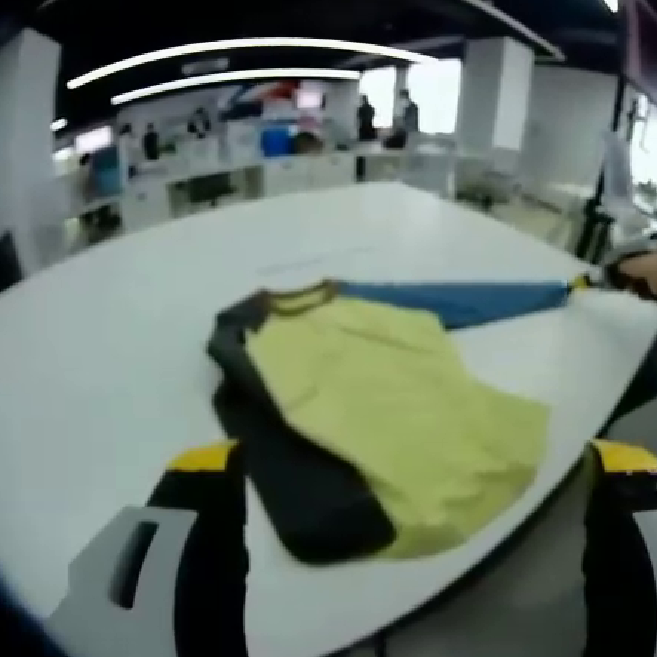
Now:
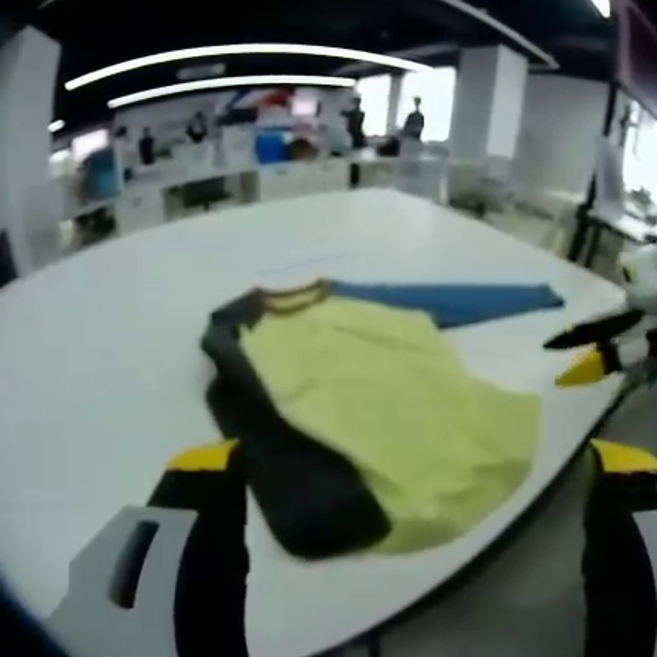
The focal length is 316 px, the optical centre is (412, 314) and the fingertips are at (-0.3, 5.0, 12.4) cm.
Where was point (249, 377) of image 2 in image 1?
[255, 382]
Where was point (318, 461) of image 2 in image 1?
[322, 467]
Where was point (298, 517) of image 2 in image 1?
[303, 523]
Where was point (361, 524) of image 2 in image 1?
[366, 530]
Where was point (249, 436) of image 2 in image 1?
[252, 439]
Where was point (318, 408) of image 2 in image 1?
[323, 414]
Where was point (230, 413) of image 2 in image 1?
[238, 419]
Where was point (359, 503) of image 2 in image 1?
[364, 509]
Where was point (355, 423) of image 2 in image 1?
[360, 428]
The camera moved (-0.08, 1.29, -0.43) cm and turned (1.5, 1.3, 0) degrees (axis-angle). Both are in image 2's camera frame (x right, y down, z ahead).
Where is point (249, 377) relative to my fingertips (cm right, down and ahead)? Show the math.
In image 1: (255, 382)
Lens distortion: large, but it mostly cancels out here
With the camera's turn undone = (255, 382) rotated by (-1.5, -1.3, 0) degrees = (245, 392)
Shift in y = 392 - 377 = 15 px
Pixels from centre = 392 - 314 = 78 px
Depth = (focal length · move down - pixels from centre · move ahead) / shift = (316 · 1.29 - 78 · (-0.43)) / 15 = (407.64 - (-33.54)) / 15 = 441.18 / 15 = 29.4 cm
Right of the camera ≈ -16.9 cm
Down from the camera ≈ 6.6 cm
From the fingertips = (right, down, depth) - fingertips = (-16.9, 6.6, 29.4) - (-0.3, 5.0, 12.4) = (-16.6, 1.6, 17.0) cm
Between the fingers? no
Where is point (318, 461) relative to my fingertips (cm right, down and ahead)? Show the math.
In image 1: (322, 467)
Lens distortion: too large to triangulate
Estimated depth ≈ 24.4 cm
Right of the camera ≈ -8.2 cm
Down from the camera ≈ 12.8 cm
From the fingertips = (right, down, depth) - fingertips = (-8.2, 12.8, 24.4) - (-0.3, 5.0, 12.4) = (-7.9, 7.8, 12.0) cm
Between the fingers? no
